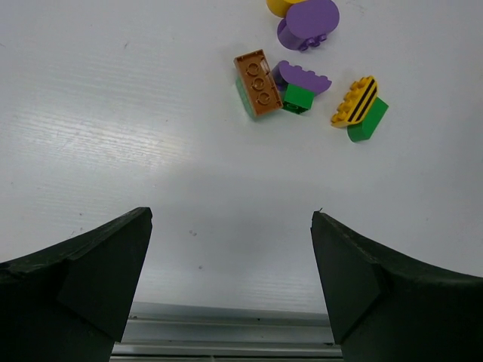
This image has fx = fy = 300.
From the fingertips, the distance to the orange-brown brick at [258, 81] comes to 20.6 centimeters.
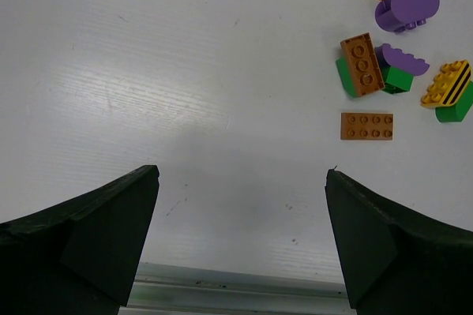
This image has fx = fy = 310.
From the fingertips, the distance to the orange-brown brick comes to 24.8 centimeters.
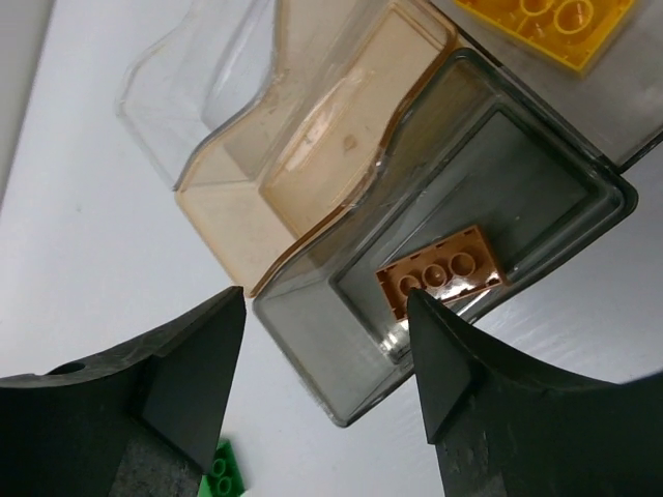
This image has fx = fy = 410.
From the fingertips, the distance to the yellow brick at [549, 21] comes to 14.2 centimeters.
